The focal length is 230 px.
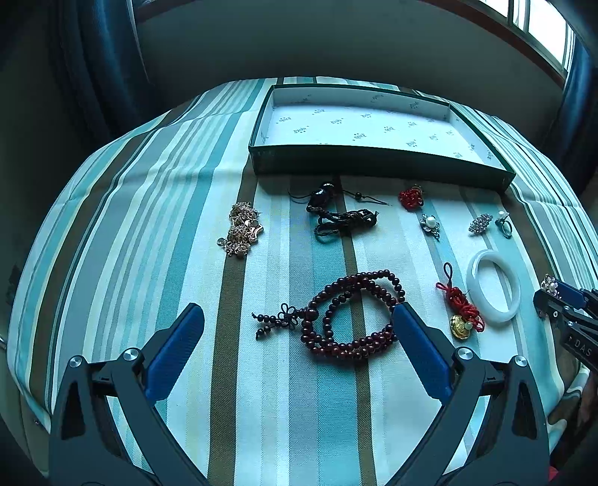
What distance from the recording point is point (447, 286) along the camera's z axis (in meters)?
0.150

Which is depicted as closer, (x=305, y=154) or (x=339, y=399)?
(x=339, y=399)

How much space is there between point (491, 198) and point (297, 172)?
0.243 meters

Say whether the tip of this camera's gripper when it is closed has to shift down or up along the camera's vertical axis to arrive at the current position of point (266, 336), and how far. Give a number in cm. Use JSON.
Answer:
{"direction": "down", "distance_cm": 2.6}

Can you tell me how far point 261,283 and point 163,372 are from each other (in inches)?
3.87

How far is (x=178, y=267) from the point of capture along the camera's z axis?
167 mm

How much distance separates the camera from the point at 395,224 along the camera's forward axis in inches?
7.34

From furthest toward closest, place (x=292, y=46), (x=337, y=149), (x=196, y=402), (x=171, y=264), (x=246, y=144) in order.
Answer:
(x=292, y=46) > (x=246, y=144) > (x=337, y=149) > (x=171, y=264) > (x=196, y=402)

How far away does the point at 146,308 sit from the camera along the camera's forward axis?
0.146m

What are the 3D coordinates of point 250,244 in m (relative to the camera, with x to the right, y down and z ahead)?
(-0.038, 0.002, 0.178)

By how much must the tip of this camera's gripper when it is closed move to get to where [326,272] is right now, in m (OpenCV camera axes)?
(0.020, -0.013, 0.033)

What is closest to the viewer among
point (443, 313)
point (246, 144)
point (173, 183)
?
point (443, 313)

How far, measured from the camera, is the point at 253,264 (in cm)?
16.8

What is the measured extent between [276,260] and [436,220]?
0.474ft

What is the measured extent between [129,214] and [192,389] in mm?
194

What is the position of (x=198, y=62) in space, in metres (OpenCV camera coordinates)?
(-0.357, -0.640, 0.578)

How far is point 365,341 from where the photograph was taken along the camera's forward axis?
0.127m

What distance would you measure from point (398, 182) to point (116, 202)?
329 millimetres

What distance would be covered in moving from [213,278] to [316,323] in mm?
81

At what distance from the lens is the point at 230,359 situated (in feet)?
0.421

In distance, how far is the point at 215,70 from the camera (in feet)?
2.018

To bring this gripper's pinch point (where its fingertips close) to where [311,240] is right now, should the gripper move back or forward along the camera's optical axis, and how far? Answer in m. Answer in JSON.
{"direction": "forward", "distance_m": 0.048}

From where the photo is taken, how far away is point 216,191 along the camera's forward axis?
21.5cm

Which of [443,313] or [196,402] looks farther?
[443,313]

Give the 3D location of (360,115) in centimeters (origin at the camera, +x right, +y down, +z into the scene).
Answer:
(9.6, -19.4, 30.7)

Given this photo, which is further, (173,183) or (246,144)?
(246,144)

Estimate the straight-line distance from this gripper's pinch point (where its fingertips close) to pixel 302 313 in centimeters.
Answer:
1.0
